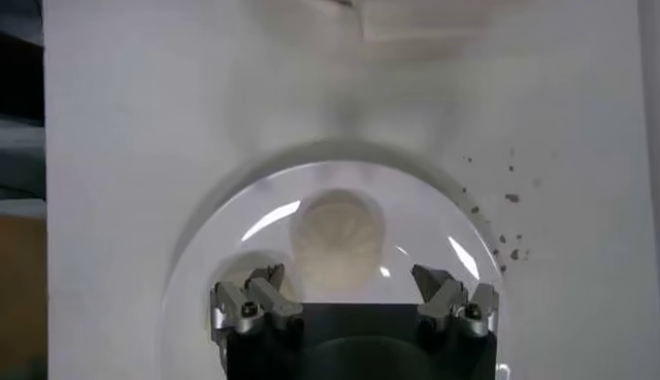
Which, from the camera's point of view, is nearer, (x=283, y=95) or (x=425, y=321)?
(x=425, y=321)

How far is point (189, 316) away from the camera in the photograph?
293 millimetres

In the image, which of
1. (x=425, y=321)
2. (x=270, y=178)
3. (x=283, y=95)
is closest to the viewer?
(x=425, y=321)

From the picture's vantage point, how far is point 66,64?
31.1 centimetres

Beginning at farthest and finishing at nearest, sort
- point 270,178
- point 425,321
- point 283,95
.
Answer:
point 283,95, point 270,178, point 425,321

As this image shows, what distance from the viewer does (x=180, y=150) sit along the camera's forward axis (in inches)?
12.41

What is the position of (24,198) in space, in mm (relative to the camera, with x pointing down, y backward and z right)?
(17, -800, -740)

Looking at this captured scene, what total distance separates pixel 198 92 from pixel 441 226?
0.857 feet

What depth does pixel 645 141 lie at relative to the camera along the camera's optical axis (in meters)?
0.347

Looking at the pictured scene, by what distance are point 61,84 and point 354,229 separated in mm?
303

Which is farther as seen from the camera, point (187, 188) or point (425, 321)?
point (187, 188)

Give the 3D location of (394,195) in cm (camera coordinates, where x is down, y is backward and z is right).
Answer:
(0.4, -31.1, 5.6)

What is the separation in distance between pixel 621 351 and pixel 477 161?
0.787ft

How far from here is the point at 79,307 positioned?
30.2 centimetres

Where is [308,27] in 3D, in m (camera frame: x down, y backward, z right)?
(-0.160, -0.329, -0.024)

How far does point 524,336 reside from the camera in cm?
33.1

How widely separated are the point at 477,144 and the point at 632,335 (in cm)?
24.9

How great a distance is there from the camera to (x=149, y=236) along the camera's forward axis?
1.015 ft

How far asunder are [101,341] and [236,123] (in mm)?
232

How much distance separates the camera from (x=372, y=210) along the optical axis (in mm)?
316

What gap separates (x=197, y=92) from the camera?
318mm

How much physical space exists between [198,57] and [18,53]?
647 mm
